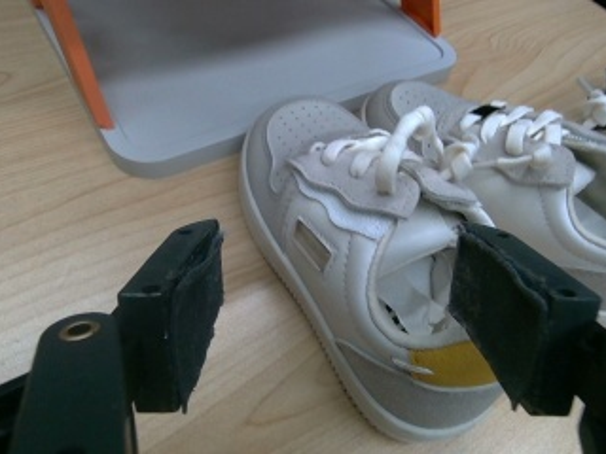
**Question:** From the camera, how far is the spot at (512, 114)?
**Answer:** Around 18.9 centimeters.

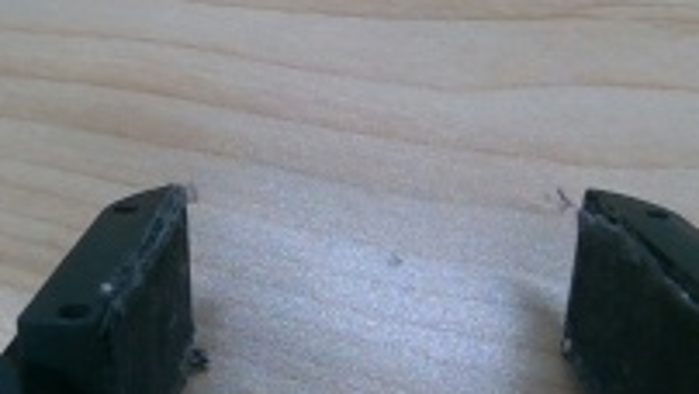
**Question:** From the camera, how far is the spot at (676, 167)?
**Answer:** Around 12.6 centimeters.

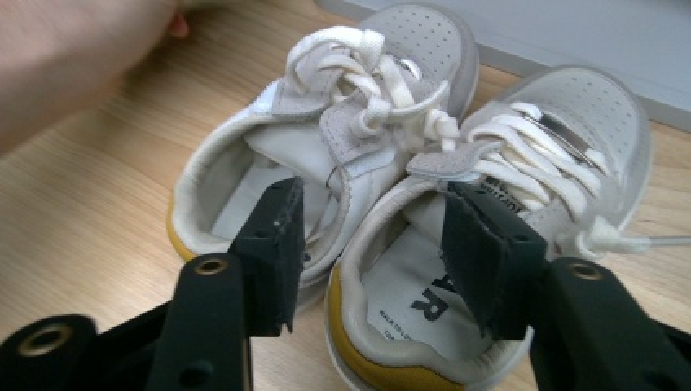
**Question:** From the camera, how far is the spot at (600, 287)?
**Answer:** Around 6.2 centimeters.

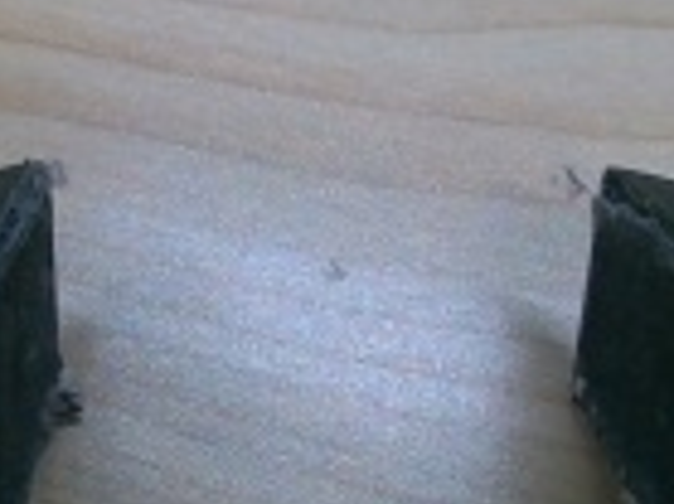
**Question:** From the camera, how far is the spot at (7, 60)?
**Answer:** Around 12.4 centimeters.

